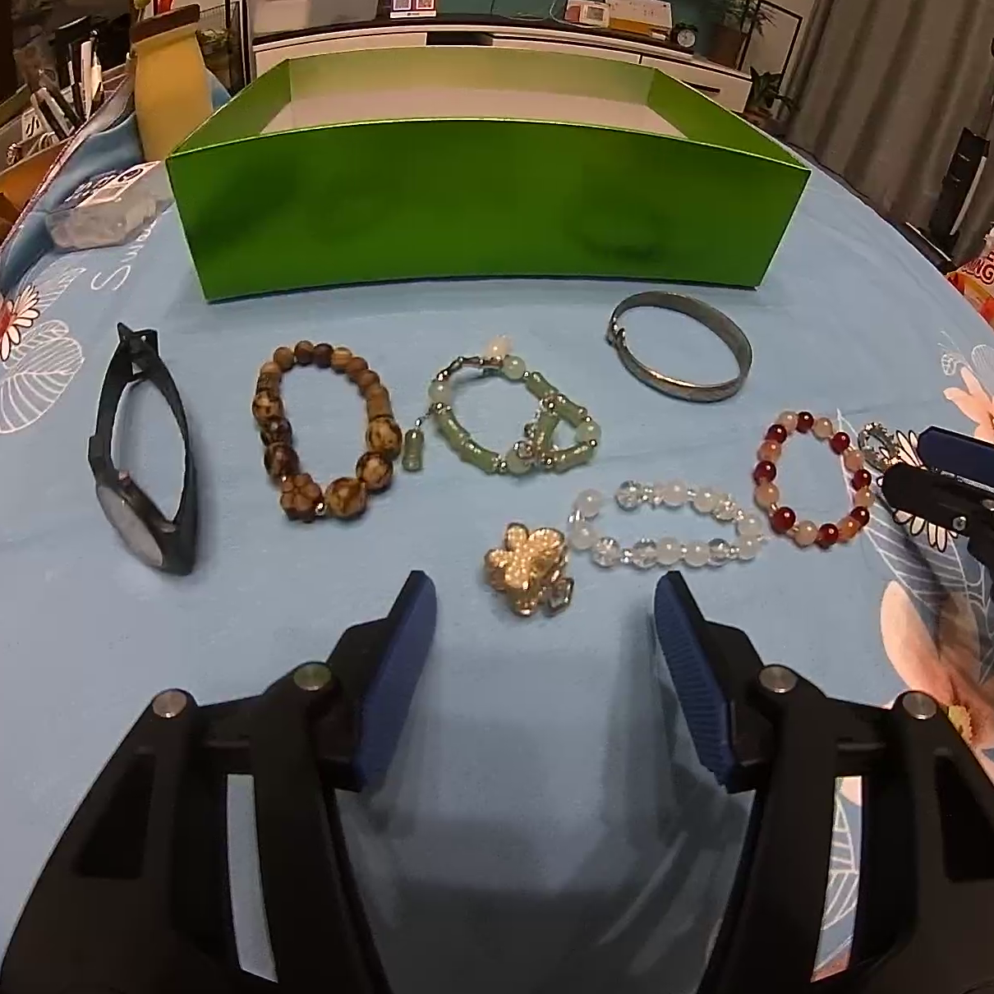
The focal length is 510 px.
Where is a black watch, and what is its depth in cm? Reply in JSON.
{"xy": [145, 457], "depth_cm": 13.4}
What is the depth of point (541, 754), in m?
0.106
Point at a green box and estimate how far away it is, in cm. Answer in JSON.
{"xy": [486, 203], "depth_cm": 17.9}
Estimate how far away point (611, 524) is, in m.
0.147
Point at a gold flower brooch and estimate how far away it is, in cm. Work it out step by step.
Pixel: (531, 568)
Opposite edges: (521, 523), (533, 614)
Size in the image = √((533 - 521)² + (614 - 523)²) = 92 px
True size ≈ 2.4 cm
Distance = focal length · true size / size in the image = 510 · 2.4 / 92 = 13.3 cm
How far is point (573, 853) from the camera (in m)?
0.091
